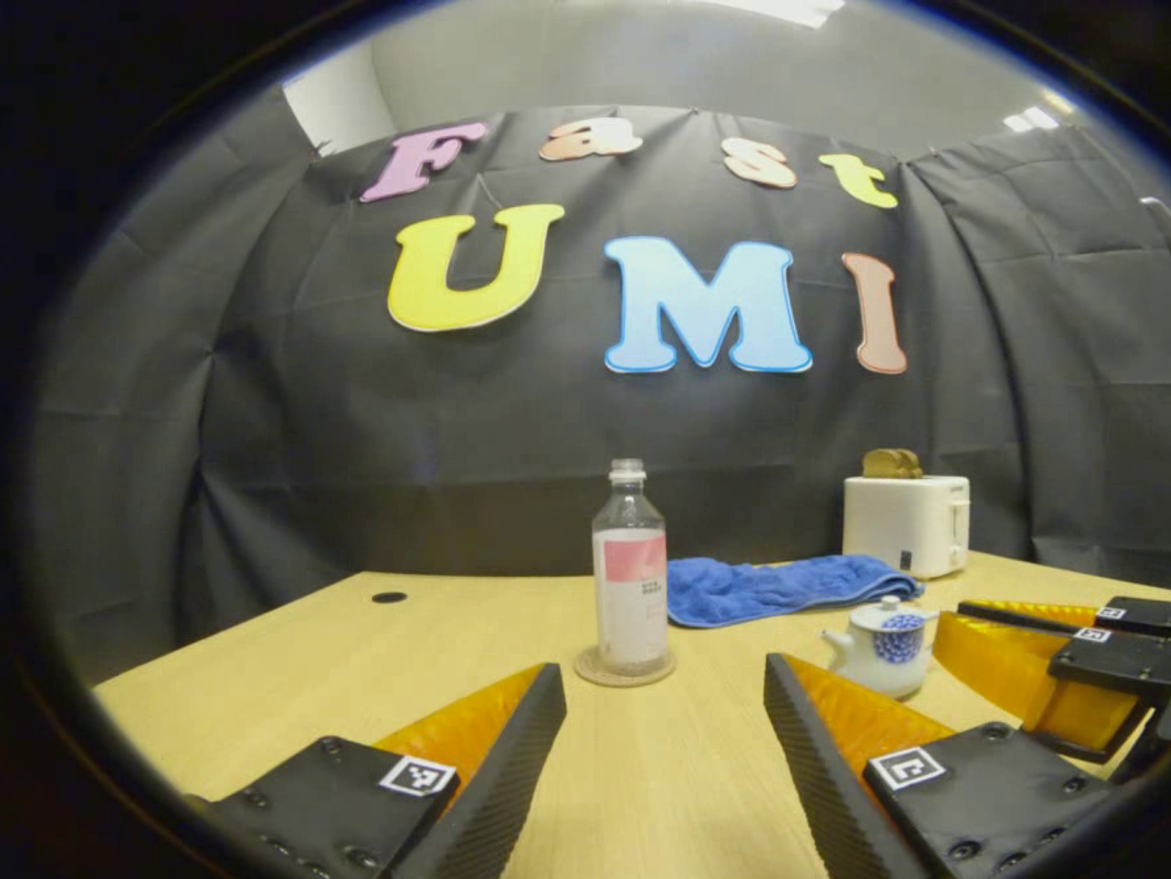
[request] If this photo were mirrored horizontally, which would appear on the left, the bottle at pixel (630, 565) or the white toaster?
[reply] The white toaster
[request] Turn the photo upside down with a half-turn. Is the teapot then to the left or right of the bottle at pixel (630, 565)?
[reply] Left
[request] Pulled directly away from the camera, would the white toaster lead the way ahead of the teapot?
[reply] Yes
